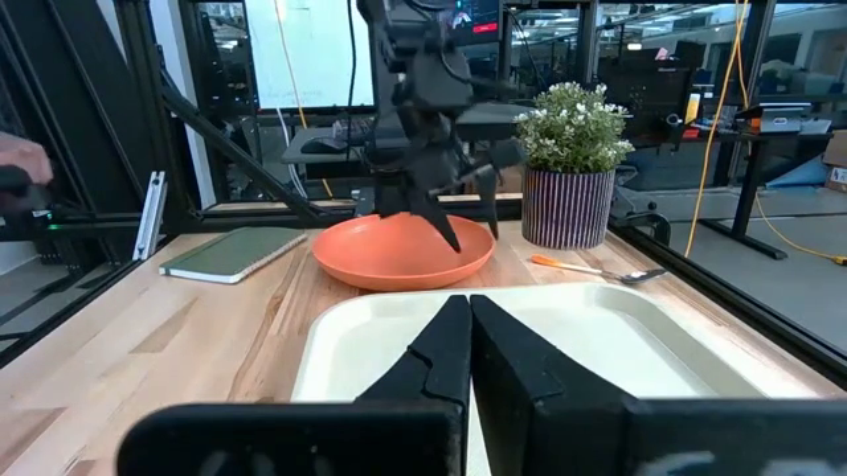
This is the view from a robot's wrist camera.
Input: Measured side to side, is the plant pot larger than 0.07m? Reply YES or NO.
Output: YES
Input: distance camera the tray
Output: 0.474m
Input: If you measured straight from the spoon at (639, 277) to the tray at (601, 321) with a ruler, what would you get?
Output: 0.132m
